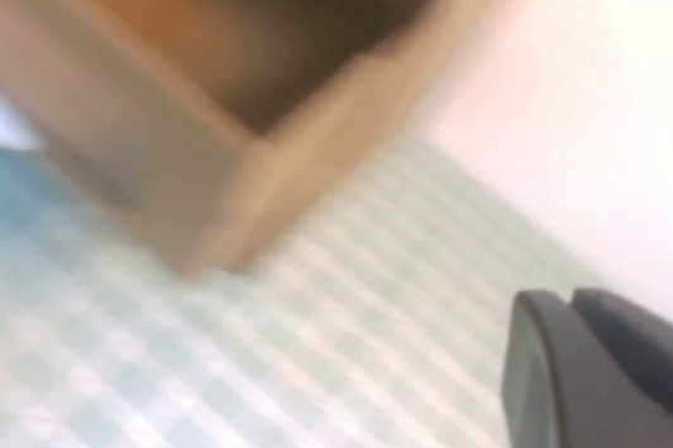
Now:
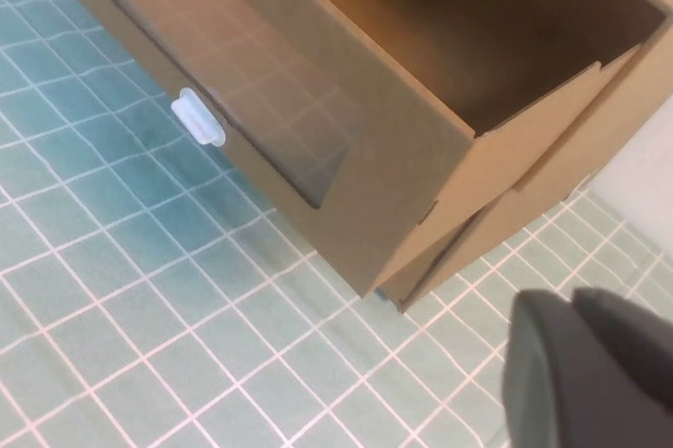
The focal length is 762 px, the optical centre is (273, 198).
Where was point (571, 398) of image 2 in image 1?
on the gripper
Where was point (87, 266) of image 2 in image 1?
out of view
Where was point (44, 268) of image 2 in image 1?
out of view
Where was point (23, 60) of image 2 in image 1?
out of view
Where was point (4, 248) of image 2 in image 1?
out of view
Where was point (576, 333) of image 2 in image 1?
on the gripper
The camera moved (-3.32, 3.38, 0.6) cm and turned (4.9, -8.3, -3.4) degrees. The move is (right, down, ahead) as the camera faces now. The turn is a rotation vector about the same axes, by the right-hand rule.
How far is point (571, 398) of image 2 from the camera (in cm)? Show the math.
In image 1: it moves with the camera, so can't triangulate
Estimated depth ≈ 8.2 cm
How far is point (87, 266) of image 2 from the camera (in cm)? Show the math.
In image 1: out of view, so can't triangulate
Estimated depth ≈ 50.5 cm
